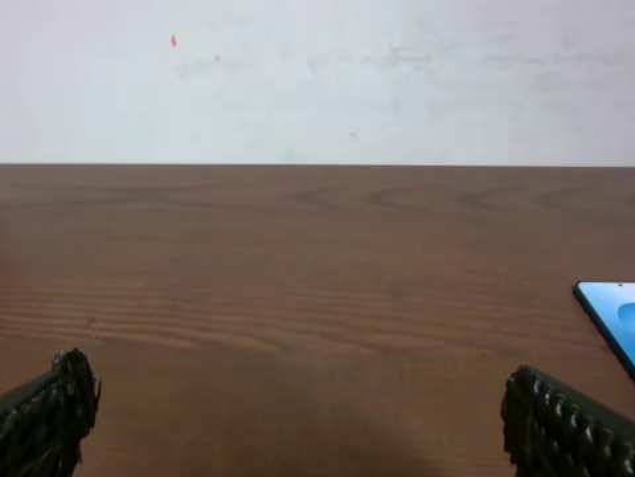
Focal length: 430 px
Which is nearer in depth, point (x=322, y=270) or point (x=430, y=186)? point (x=322, y=270)
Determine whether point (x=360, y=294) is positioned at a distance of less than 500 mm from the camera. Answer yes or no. yes
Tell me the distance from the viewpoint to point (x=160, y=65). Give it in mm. approx. 562 mm
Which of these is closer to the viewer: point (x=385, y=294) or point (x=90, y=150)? point (x=385, y=294)
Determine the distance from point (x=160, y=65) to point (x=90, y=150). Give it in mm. approx. 176 mm
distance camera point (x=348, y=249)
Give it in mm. approx. 439 mm
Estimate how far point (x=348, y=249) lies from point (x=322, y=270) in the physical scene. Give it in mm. approx. 45 mm
